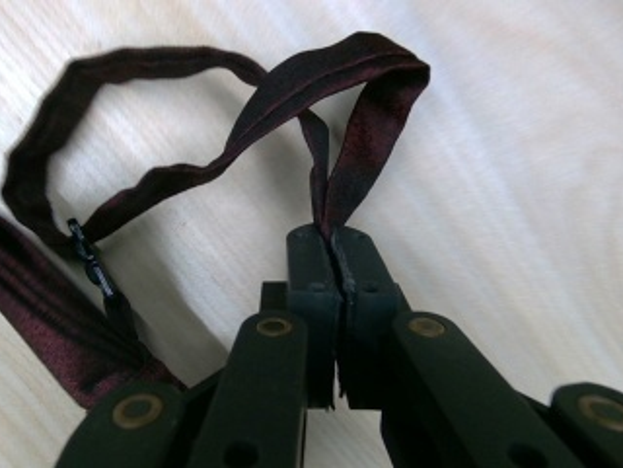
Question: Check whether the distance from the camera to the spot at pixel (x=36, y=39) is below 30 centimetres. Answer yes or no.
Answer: yes

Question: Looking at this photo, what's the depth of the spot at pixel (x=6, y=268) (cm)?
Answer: 11.0 centimetres or so.

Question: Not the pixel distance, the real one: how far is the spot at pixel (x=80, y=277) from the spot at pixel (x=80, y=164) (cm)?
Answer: Looks like 3.2 centimetres.

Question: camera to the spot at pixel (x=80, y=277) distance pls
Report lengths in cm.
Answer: The depth is 11.6 centimetres.

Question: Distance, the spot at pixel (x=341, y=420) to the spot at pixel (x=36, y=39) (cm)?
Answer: Roughly 14.3 centimetres.

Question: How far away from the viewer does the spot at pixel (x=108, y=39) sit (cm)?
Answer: Somewhere near 11.4 centimetres.

